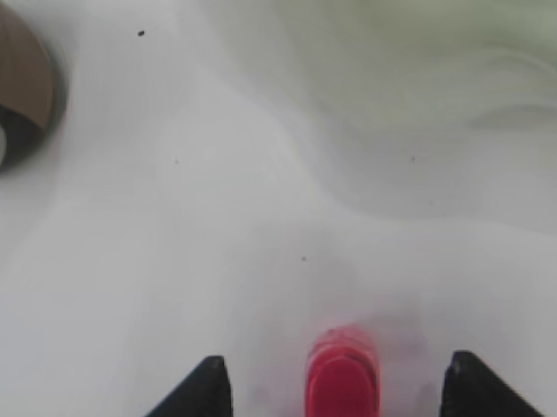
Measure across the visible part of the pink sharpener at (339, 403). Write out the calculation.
Physical span ≈ 1.9 cm
Edges: (304, 403), (380, 403)
Apparent span = 380 - 304 = 76 px
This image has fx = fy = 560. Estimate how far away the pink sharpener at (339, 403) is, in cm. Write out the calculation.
Depth = focal length × physical span / apparent span = 560 × 1.9 / 76 = 14.0 cm
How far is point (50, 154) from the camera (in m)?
0.18
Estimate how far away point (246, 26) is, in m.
0.18
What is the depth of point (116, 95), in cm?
17.8
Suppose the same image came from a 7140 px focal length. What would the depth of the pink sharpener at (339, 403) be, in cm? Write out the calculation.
Depth = focal length × physical span / apparent span = 7140 × 1.9 / 76 = 178.5 cm
